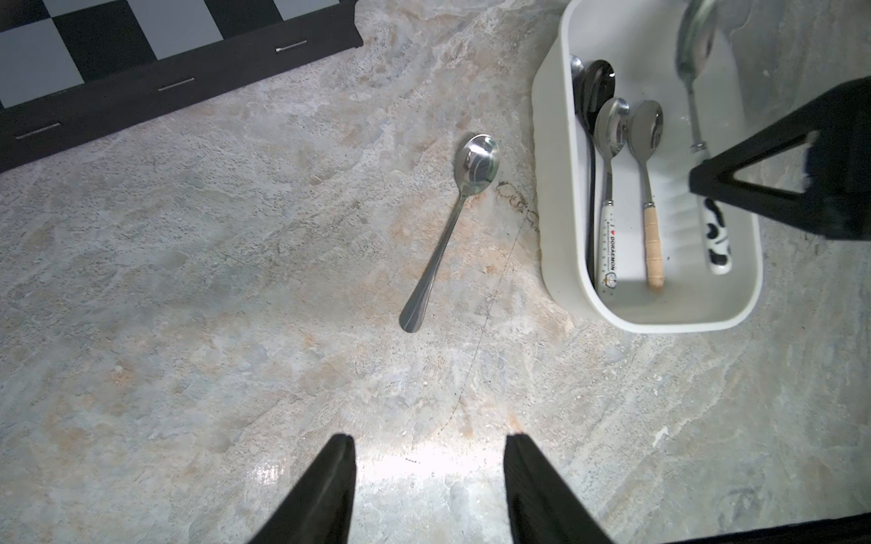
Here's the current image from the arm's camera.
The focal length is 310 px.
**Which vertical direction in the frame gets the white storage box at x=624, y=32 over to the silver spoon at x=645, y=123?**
Down

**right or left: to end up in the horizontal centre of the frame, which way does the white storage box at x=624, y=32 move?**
Left

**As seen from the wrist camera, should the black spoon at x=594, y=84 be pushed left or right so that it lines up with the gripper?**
Left

